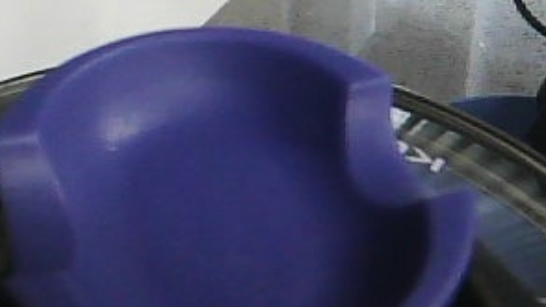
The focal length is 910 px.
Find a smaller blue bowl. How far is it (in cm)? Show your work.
Position in the image: (227, 235)
Edges: (9, 248), (424, 184)
Size in the image = √((424 − 9)² + (248 − 184)²) = 420 px
Real size ≈ 4.8 cm
Distance = focal length × real size / size in the image = 910 × 4.8 / 420 = 10.4 cm
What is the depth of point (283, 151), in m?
0.12
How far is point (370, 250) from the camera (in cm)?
10.4
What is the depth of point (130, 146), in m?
0.12
